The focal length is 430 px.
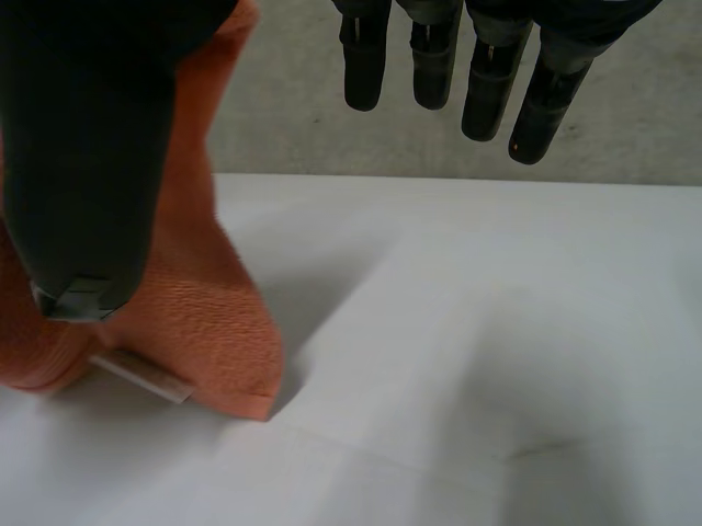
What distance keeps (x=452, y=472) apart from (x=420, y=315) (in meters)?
0.145

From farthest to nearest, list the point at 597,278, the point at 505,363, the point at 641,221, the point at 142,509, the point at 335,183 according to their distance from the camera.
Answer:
the point at 335,183 > the point at 641,221 > the point at 597,278 > the point at 505,363 > the point at 142,509

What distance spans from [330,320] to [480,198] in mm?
341

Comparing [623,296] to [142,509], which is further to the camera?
[623,296]

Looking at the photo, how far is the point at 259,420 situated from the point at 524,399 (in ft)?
0.534

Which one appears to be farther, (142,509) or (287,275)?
(287,275)

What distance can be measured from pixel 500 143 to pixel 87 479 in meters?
0.637

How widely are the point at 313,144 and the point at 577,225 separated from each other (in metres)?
0.495

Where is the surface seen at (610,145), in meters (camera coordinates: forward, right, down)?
(0.588, 0.362, -0.157)

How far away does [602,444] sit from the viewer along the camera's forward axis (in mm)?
225

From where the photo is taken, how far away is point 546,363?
285 mm

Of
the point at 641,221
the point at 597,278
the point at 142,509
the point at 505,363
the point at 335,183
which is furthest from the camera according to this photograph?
the point at 335,183

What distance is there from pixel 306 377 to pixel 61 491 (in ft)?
0.499

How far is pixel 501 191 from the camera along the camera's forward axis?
62.3 cm

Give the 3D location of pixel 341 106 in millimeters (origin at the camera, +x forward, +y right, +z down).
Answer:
(753, -10, -267)

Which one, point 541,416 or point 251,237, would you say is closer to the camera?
point 541,416

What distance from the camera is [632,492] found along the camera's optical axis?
0.659 feet

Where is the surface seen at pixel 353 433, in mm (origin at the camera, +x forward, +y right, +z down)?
(252, 4, 102)

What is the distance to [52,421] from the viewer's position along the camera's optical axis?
11.28 inches

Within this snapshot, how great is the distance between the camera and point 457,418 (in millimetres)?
253

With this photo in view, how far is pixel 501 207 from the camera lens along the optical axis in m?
0.558

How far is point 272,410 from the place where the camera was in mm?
275

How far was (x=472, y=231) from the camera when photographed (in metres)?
0.492
